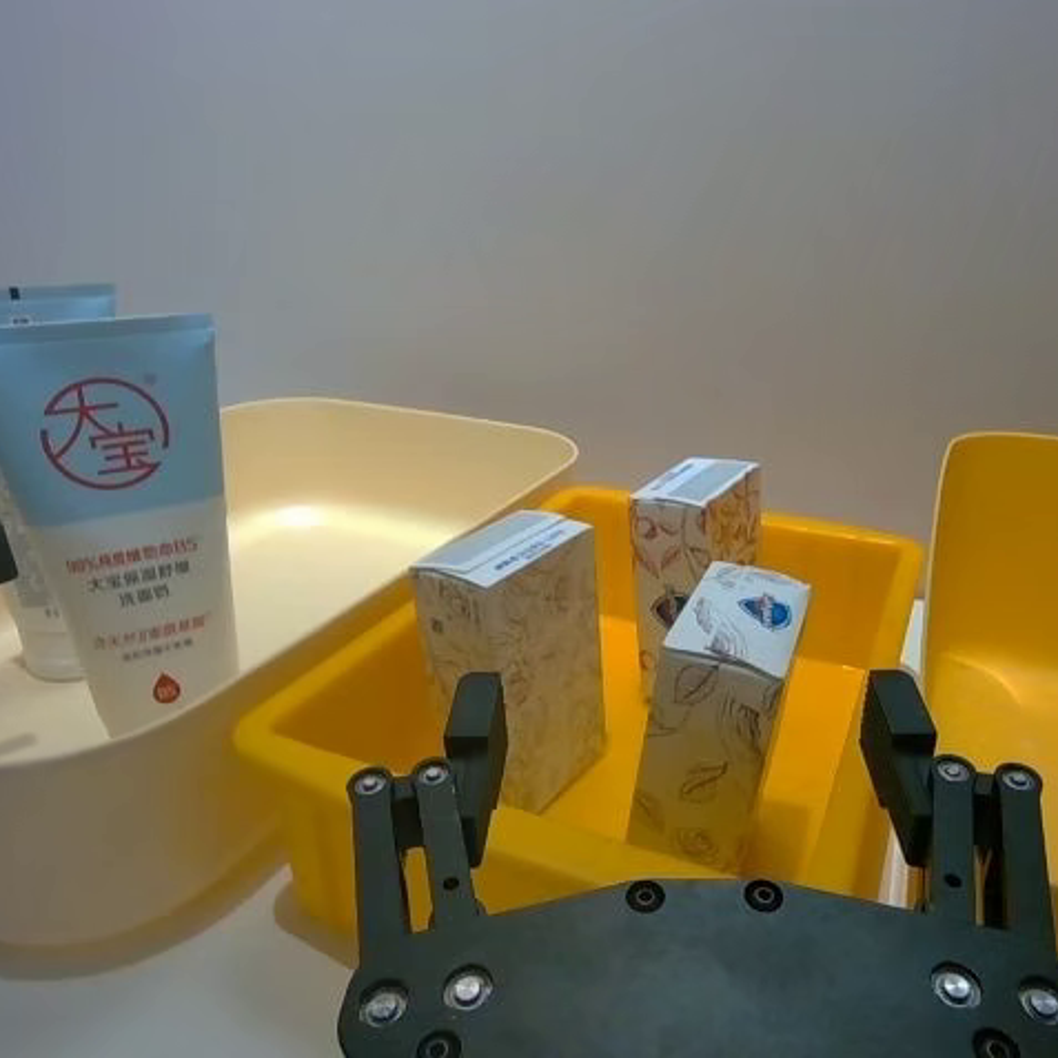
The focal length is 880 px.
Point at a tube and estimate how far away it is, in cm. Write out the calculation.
Position in the image: (100, 420)
Endpoints: (78, 323), (106, 724)
Size in pixels = √((106 - 78)² + (724 - 323)²) = 402 px
True size ≈ 14.5 cm
Distance = focal length · true size / size in pixels = 880 · 14.5 / 402 = 31.7 cm
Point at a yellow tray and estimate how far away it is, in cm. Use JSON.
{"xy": [355, 708], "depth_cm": 29.5}
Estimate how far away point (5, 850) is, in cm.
23.9
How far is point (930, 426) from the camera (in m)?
0.471
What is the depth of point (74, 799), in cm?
23.7
